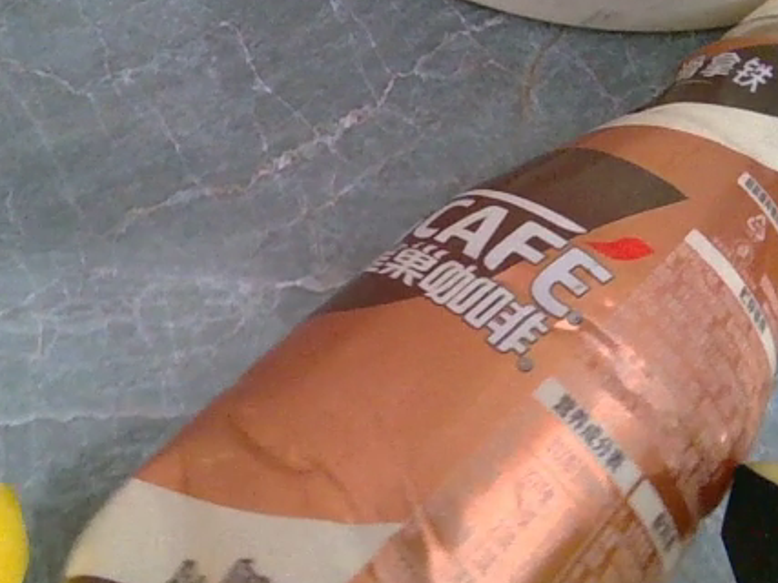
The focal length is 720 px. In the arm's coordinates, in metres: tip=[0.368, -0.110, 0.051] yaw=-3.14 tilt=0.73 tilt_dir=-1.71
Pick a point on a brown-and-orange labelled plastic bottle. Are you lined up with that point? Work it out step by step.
Brown-and-orange labelled plastic bottle: at (463, 476)
Spot straight below the gripper: (371, 501)
Gap right in the picture ≈ 0.006 m
Gap up in the picture ≈ 0.004 m
Picture right, in the arm's axes = (cos(yaw), sin(yaw)) = (cos(-3.14), sin(-3.14)) = (-1.000, -0.002)
Picture up, in the arm's axes = (-sin(yaw), cos(yaw)) = (0.002, -1.000)
Move = gap right * picture right + gap up * picture up = 0.006 * (-1.000, -0.002) + 0.004 * (0.002, -1.000) = (-0.006, -0.004) m
Goal = tip + move = (0.368, -0.110) + (-0.006, -0.004) = (0.362, -0.114) m
Length of the move = sqrt((-0.006)^2 + (-0.004)^2) = 0.007 m
Lined up (within 0.02 m)? 0.007 < 0.02, so yes
